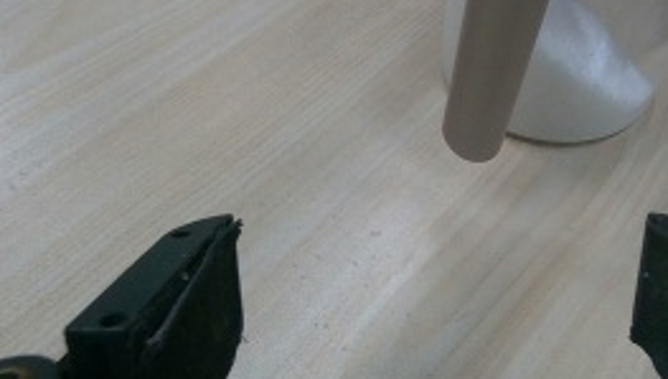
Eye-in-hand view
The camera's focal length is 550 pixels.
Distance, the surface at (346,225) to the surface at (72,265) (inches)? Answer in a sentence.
distance from the surface at (346,225) to the surface at (72,265) is roughly 3.1 inches
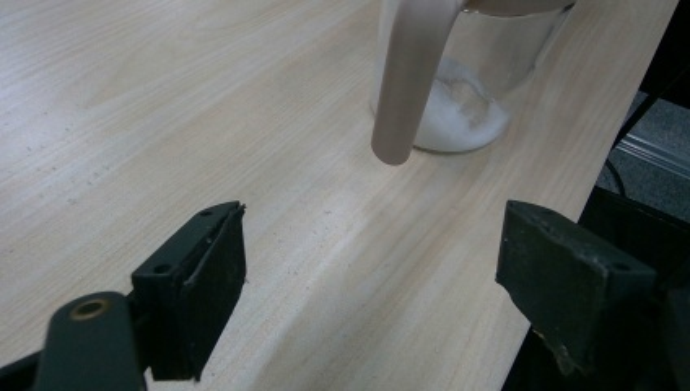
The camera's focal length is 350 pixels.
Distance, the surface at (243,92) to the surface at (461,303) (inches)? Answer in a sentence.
distance from the surface at (243,92) to the surface at (461,303) is roughly 6.4 inches
